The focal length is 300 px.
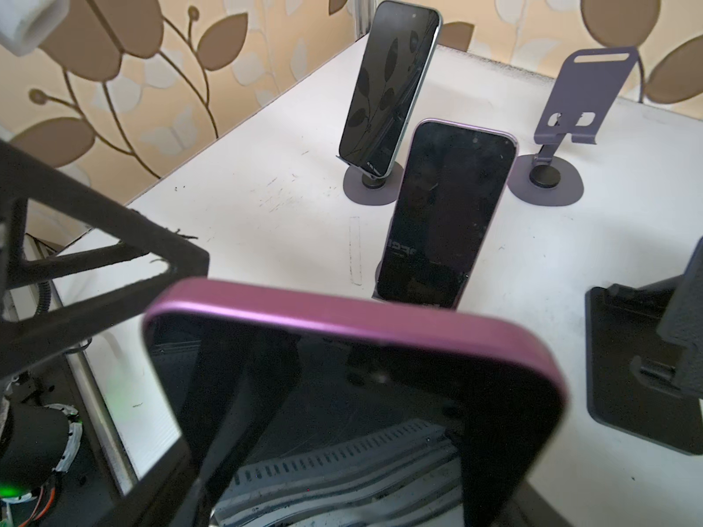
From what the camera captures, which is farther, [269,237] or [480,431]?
[269,237]

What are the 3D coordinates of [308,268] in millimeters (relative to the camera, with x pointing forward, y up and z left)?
(343, -5, 50)

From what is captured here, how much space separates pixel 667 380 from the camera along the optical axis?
206mm

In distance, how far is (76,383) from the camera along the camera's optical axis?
0.966 feet

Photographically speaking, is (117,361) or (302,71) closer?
(117,361)

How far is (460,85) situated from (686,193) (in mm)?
311

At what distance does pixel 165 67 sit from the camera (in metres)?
0.427

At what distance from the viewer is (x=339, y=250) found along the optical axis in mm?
351

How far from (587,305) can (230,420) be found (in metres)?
0.338

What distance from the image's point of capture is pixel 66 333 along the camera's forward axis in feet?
0.287

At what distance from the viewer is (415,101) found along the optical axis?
0.958 ft

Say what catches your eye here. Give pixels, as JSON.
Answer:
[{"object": "purple-edged phone", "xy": [357, 400]}]

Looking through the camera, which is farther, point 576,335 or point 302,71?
point 302,71

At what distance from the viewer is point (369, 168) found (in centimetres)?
33.1

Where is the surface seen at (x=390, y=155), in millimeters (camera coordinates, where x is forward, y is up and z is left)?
(315, 108, -41)

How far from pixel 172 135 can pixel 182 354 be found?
0.562 metres

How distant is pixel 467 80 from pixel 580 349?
0.415 metres

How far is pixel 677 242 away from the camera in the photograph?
32.1cm
